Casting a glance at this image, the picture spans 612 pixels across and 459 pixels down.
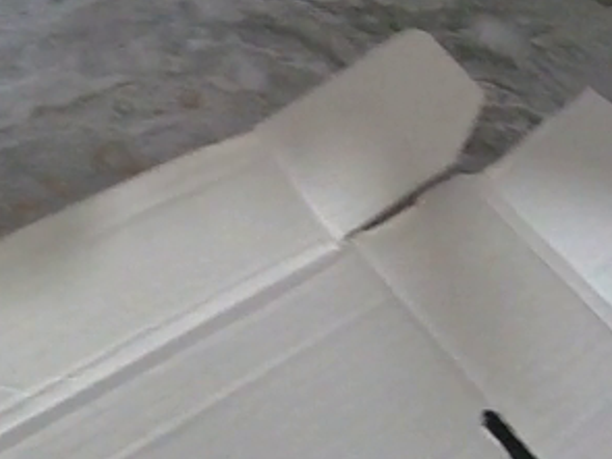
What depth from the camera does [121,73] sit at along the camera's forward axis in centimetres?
25.6

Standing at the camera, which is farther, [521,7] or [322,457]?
[521,7]

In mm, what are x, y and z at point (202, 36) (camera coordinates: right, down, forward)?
(-35, -65, 272)

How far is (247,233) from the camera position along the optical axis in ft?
0.720

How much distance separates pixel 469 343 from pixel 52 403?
4.00 inches

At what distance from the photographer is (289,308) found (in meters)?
0.206

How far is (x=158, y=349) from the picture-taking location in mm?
194

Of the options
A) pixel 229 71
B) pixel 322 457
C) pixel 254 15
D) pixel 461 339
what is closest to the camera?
pixel 322 457

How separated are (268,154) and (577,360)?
99mm

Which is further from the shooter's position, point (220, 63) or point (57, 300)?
point (220, 63)

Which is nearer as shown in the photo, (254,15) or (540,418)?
(540,418)

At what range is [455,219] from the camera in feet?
0.751

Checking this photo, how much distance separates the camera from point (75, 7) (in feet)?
0.907

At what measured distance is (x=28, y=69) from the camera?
0.830ft

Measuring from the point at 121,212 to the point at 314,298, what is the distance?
58 mm

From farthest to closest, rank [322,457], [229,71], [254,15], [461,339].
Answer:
1. [254,15]
2. [229,71]
3. [461,339]
4. [322,457]

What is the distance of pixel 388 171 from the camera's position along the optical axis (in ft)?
0.723

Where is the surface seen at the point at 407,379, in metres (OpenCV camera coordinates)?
(0.024, 0.036, 0.197)

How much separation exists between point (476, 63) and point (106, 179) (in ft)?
0.427

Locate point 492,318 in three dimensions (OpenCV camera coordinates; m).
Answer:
(0.047, 0.023, 0.211)

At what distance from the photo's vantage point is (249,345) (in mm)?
198

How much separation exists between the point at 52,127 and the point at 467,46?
0.462 ft

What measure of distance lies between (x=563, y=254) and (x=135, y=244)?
10.9cm
